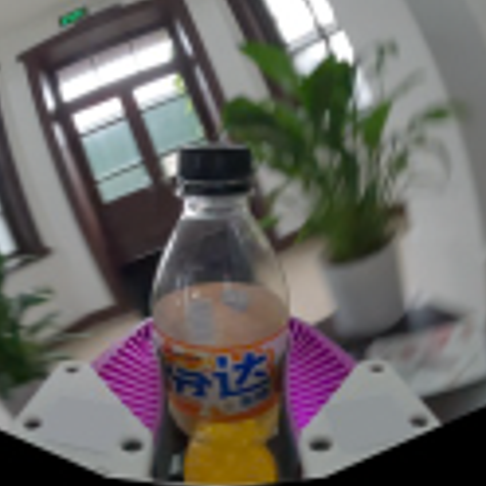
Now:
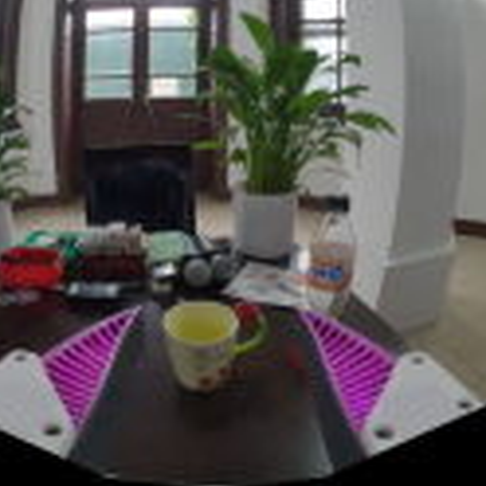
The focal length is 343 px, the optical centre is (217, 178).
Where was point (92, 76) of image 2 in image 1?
[104, 177]
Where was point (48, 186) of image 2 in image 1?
[101, 300]
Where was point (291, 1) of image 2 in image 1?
[266, 28]
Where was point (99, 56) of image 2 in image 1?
[104, 155]
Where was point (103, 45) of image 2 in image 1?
[102, 142]
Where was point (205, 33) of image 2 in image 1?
[197, 93]
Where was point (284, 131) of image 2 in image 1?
[350, 166]
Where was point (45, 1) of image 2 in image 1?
[27, 120]
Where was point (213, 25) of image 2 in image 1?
[202, 82]
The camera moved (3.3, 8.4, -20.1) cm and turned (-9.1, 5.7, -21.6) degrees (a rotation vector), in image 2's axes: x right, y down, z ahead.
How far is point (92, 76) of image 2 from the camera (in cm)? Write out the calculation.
Same point in image 1: (104, 177)
Lens distortion: too large to triangulate
Depth ≈ 373.6 cm
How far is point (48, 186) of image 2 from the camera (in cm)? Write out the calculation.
Same point in image 1: (101, 300)
Lens distortion: too large to triangulate
Depth ≈ 357.3 cm
